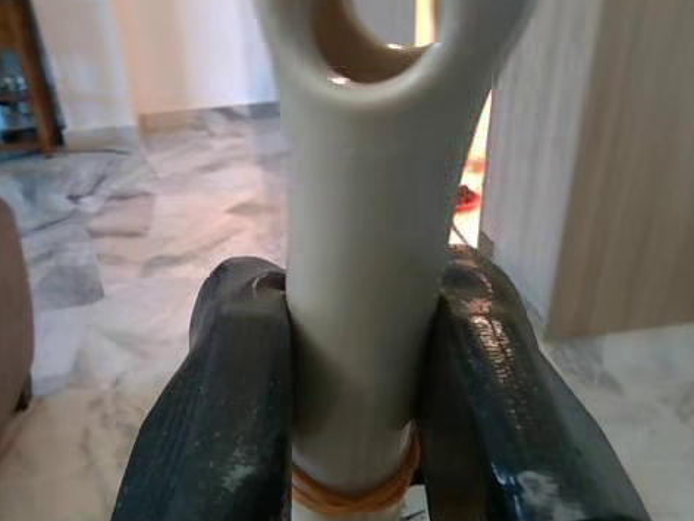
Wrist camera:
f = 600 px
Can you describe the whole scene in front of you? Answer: Two dark gripper fingers are holding a pale, smooth object with a rounded opening near its top. Behind it is an indoor space with a shiny stone-look floor, pale walls and a wood-grain panel on the right. A bright, warm-lit gap shows beside the panel, and part of a brown wooden piece of furniture is at the upper left.
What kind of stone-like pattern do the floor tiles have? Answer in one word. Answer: Marbled
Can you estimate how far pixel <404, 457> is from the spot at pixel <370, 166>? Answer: 54 mm.
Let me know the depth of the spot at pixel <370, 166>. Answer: 64 mm.
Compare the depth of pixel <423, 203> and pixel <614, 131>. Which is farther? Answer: Pixel <614, 131>.
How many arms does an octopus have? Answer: An octopus has eight arms.
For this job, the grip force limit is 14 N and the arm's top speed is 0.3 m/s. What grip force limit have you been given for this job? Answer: 14 N
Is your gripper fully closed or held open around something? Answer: It is held partly open around a pale, smooth object between its two dark fingers.
